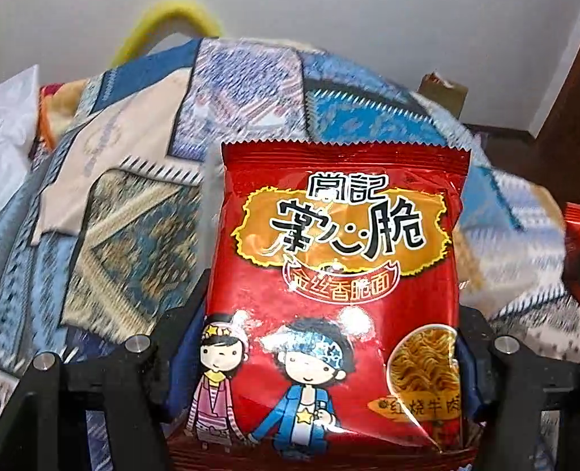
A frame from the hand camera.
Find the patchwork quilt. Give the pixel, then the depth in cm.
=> <109, 228>, 31 centimeters
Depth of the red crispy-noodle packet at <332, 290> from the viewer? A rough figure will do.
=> It's 9 centimeters away.
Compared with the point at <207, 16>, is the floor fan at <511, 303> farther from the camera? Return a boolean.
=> I don't see a floor fan.
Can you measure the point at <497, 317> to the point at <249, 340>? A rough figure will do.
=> About 28 centimeters apart.
